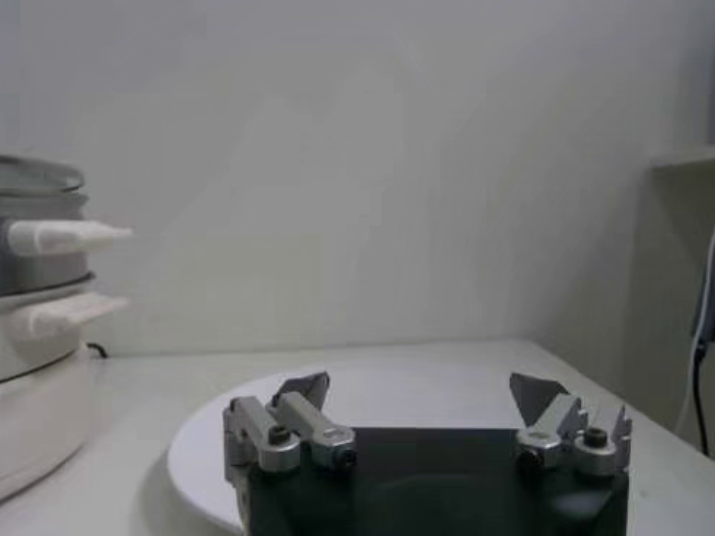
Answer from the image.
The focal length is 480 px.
Looking at this photo, would you say the surface at (310, 44) is nearer to the camera than the plate at (204, 436)?
Answer: nope
Can you measure the surface at (606, 168) to the plate at (204, 436)?
Answer: Around 678 mm.
I'd like the distance from the camera to the surface at (439, 211).
Answer: About 714 mm from the camera.
What distance is there between the surface at (60, 278) and the surface at (141, 236)?
Answer: 323 mm or so.
Depth of the surface at (60, 278) from the viewer?
Answer: Roughly 387 mm from the viewpoint.
Estimate how far the surface at (310, 44) lies from the surface at (405, 147) in the physical scene.
Answer: Looks like 194 mm.
